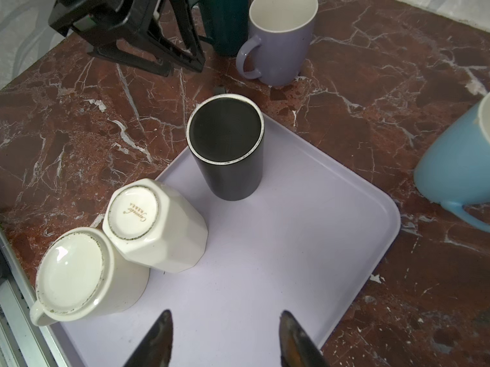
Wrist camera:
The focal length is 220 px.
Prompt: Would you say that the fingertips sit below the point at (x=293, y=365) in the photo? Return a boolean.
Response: False.

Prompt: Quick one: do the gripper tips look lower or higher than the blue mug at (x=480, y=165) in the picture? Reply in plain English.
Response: In the picture, the gripper tips appear lower than the blue mug at (x=480, y=165).

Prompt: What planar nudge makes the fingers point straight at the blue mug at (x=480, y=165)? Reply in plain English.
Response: Shift 0.217 m to the right and 0.027 m up.

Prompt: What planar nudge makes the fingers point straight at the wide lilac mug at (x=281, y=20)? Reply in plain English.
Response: Shift 0.083 m to the right and 0.161 m up.

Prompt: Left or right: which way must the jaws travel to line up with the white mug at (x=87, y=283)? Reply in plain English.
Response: I'd say left.

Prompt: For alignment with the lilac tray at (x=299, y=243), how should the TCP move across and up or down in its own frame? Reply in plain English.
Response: The sideways and vertical offset from the gripper's axis to the lilac tray at (x=299, y=243) is 0.090 m to the right and 0.079 m down.

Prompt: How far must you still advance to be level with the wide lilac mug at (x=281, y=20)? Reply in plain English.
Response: Close to 0.340 m.

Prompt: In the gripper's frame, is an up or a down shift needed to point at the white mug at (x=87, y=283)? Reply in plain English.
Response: For pointing at the white mug at (x=87, y=283), the required vertical shift in the gripper frame is down.

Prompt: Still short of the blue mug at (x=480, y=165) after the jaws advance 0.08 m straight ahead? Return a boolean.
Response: True

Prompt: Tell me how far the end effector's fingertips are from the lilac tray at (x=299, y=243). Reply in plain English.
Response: The lilac tray is 0.192 m away.

